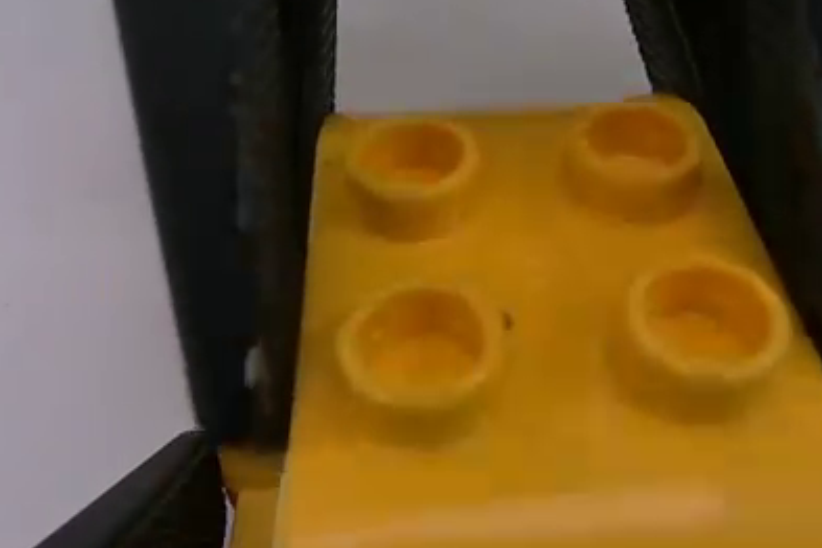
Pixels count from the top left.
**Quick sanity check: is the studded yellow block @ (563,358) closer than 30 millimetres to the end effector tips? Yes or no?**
no

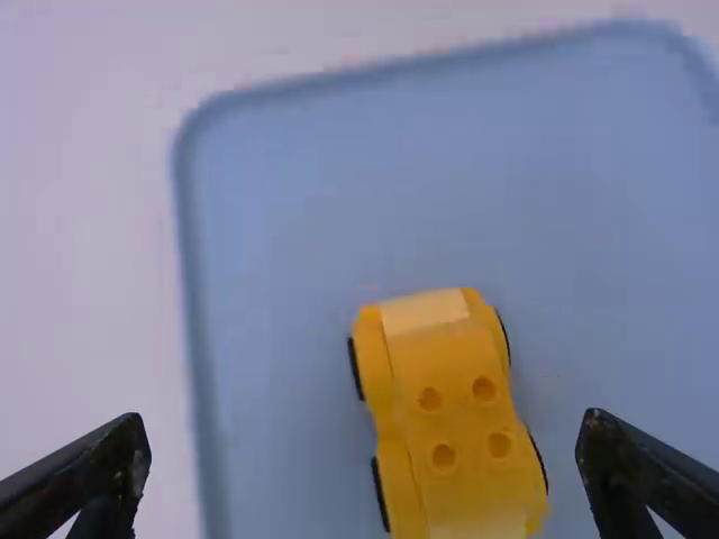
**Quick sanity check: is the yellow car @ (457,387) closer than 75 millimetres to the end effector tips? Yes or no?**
yes

